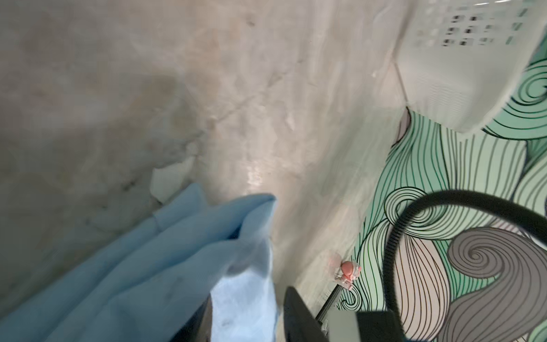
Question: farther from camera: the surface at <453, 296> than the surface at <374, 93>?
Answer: yes

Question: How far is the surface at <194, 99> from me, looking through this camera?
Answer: I'd estimate 8.5 cm.

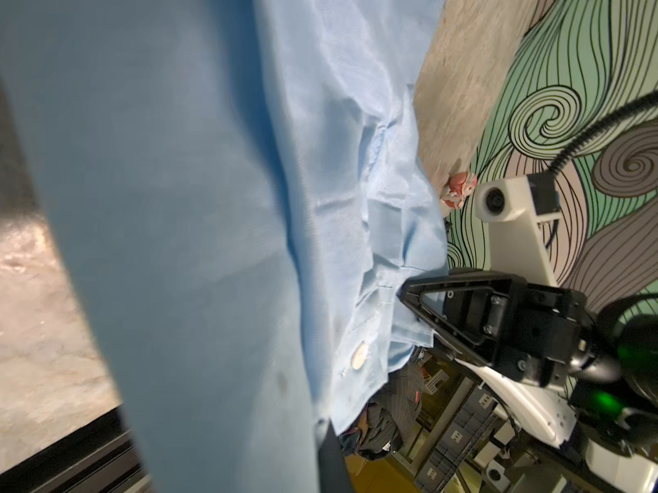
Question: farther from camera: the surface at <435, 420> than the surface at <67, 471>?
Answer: yes

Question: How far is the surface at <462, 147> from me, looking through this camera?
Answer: I'd estimate 50.0 cm.

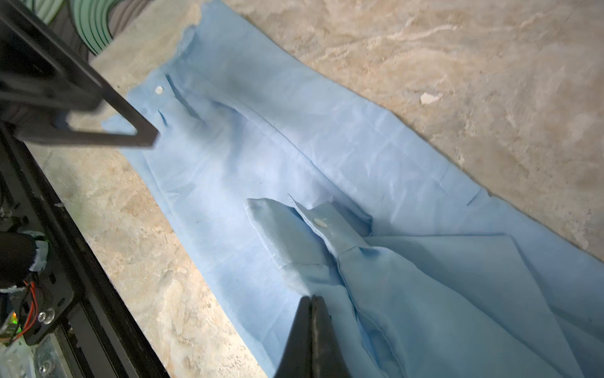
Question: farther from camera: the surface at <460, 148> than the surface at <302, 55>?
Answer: no

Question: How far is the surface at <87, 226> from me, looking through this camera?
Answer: I'd estimate 29.0 cm.

